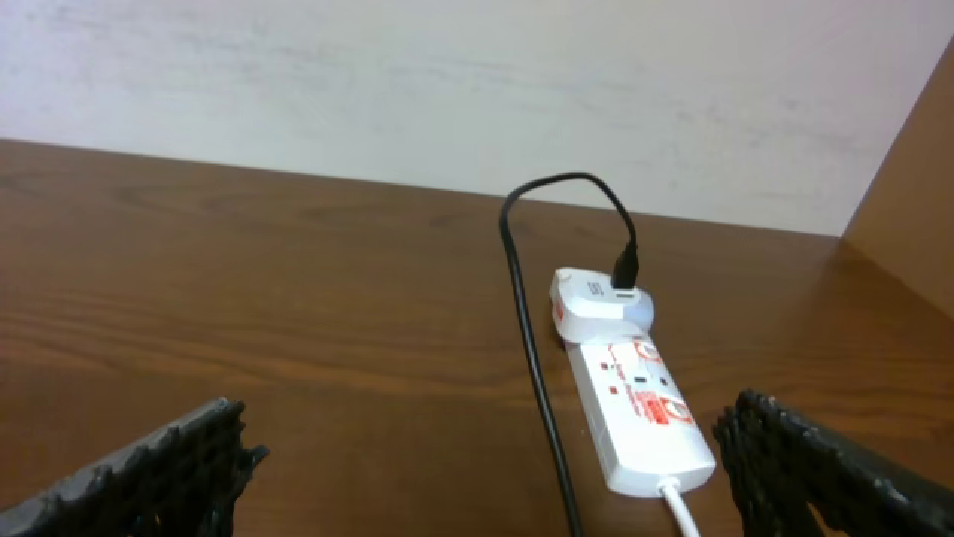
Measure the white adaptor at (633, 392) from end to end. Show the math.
Real size ≈ 15.5 cm
Endpoints: (594, 271), (665, 487)
Size in pixels = √((665 - 594)² + (487 - 271)²) = 227 px
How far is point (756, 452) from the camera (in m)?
0.080
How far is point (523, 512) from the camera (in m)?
0.255
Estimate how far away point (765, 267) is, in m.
0.545
